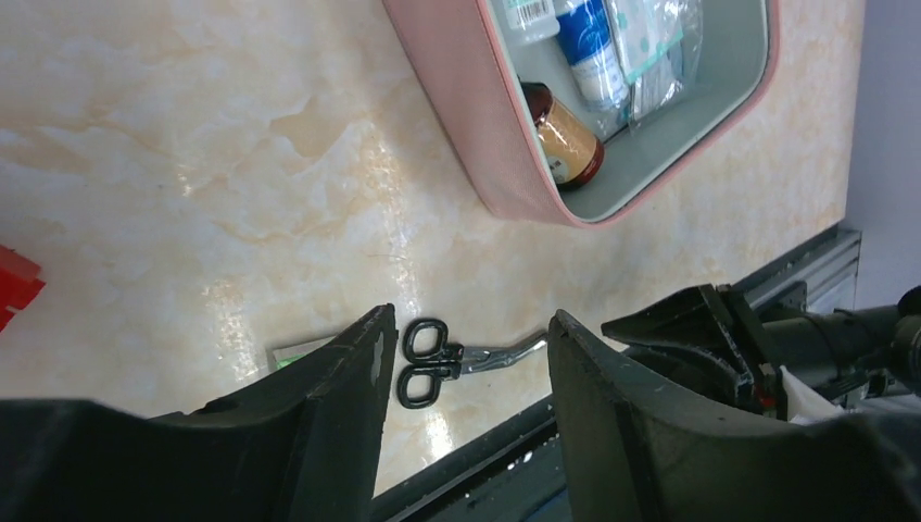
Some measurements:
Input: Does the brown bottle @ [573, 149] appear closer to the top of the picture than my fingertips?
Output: Yes
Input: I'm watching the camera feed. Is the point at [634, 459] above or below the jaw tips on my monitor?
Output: Below
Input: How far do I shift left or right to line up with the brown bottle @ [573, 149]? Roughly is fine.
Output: 67 mm right
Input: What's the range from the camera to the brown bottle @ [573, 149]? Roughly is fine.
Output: About 298 mm
